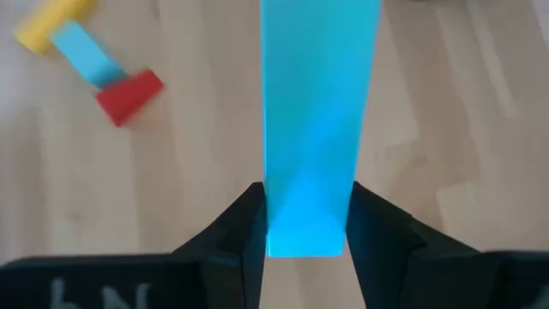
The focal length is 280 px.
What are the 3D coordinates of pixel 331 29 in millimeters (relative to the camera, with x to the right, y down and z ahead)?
(15, -31, 69)

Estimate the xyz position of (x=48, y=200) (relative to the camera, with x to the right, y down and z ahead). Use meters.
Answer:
(-0.222, 0.047, 0.270)

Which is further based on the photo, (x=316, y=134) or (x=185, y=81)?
(x=185, y=81)

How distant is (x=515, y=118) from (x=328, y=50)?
29.2 centimetres

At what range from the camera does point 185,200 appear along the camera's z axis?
265mm

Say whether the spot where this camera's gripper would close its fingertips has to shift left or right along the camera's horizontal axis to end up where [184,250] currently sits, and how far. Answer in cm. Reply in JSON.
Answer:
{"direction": "left", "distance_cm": 3.0}

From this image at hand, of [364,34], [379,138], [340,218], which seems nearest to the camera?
[364,34]

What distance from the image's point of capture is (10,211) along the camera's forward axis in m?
0.269

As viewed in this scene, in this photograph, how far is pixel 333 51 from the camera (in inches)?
2.83

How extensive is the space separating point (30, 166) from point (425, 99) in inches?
15.74

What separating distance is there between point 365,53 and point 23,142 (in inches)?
13.70

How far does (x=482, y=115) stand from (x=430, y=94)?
0.175ft

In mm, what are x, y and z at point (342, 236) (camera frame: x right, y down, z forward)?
(23, 28, 91)

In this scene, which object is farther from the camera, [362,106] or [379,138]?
[379,138]

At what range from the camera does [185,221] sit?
0.262m

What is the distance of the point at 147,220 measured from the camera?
0.264 meters

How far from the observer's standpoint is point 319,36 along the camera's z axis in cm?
7.0

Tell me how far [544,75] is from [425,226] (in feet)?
1.041

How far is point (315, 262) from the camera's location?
0.253 meters

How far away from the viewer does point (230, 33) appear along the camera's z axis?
28.9 centimetres

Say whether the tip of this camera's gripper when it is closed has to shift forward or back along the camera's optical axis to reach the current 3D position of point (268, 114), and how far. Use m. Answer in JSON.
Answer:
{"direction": "back", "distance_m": 0.029}

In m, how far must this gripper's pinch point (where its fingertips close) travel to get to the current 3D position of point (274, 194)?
0.021

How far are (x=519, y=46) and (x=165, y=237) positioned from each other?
1.296ft

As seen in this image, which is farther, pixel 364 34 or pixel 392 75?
pixel 392 75

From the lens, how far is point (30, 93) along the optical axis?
28.6cm

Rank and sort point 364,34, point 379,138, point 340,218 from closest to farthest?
point 364,34
point 340,218
point 379,138

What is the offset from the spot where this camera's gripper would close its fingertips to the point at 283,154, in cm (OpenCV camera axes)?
(-0.7, -1.8, -2.4)
